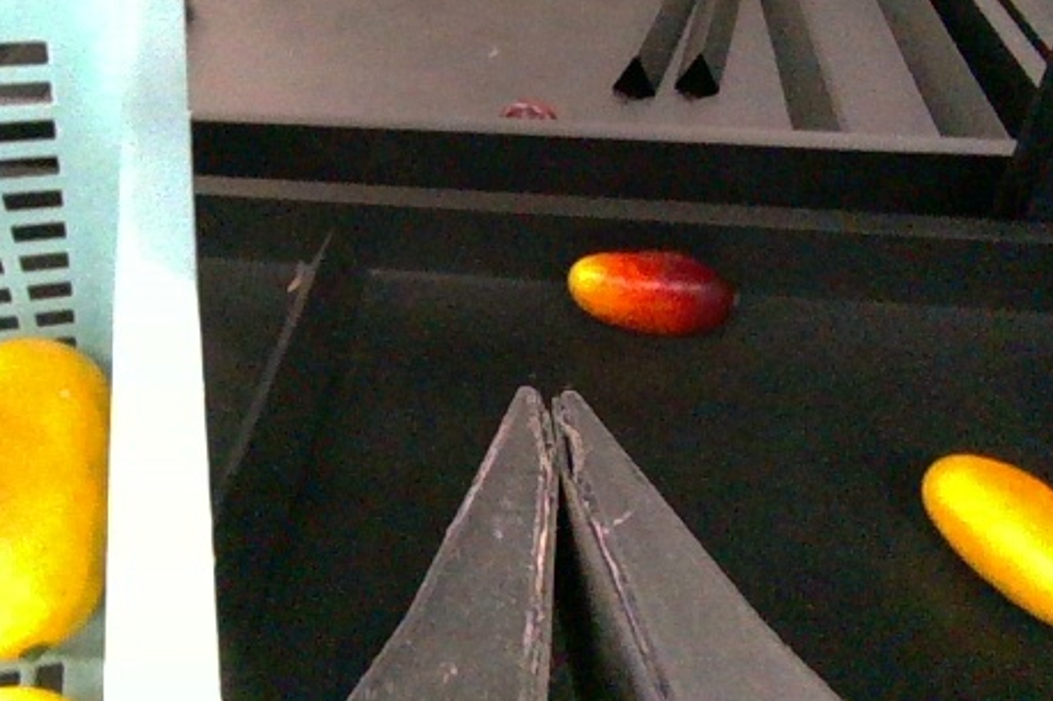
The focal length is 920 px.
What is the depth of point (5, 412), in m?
0.314
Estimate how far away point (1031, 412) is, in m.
0.639
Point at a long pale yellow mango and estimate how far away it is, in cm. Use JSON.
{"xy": [1040, 543], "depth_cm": 50.3}
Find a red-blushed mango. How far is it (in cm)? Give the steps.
Position in the image: (651, 288)
Edge pixels: (571, 294), (734, 294)
Apparent span = 734 - 571 = 163 px
Physical span ≈ 12.4 cm
Distance from the camera = focal length × physical span / apparent span = 920 × 12.4 / 163 = 70.0 cm
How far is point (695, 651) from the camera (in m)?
0.064
